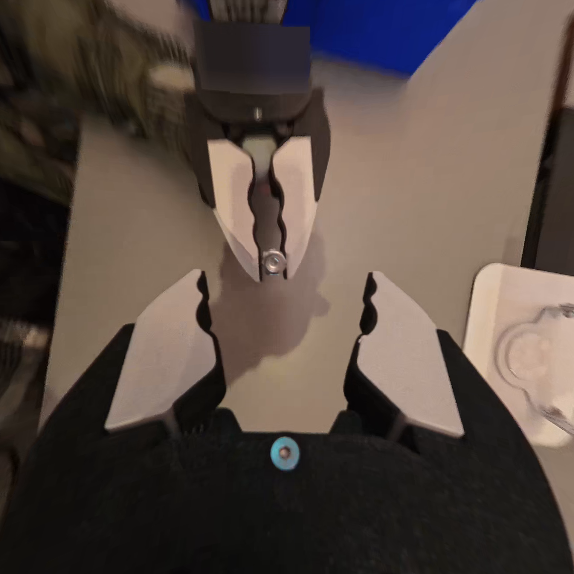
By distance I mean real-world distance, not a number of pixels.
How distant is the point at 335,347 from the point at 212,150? A straight line from the point at 212,150 to the point at 335,347 would be 25.6 centimeters long.
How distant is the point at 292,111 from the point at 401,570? A straight line from the point at 401,570 to the point at 292,111 would be 19.2 centimeters long.
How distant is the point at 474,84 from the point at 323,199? A straight line from the point at 323,199 to the point at 474,84 would be 24.9 centimeters long.
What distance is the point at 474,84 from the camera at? Seen from the camera, the point at 474,84 lies at a depth of 31.3 centimeters.
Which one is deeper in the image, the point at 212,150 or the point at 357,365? In terms of distance to the camera, between the point at 357,365 and the point at 212,150 the larger belongs to the point at 212,150.
